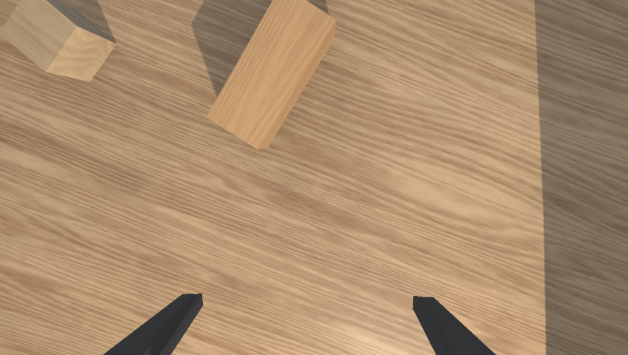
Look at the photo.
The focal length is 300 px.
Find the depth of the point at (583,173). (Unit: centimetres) 21.1 centimetres
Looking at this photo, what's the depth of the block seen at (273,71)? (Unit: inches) 6.9 inches
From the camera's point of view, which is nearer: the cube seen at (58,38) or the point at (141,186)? the cube seen at (58,38)
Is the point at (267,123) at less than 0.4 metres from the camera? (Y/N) Y
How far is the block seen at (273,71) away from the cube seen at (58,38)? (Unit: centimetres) 13.0 centimetres
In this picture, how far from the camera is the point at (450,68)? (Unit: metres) 0.204 metres
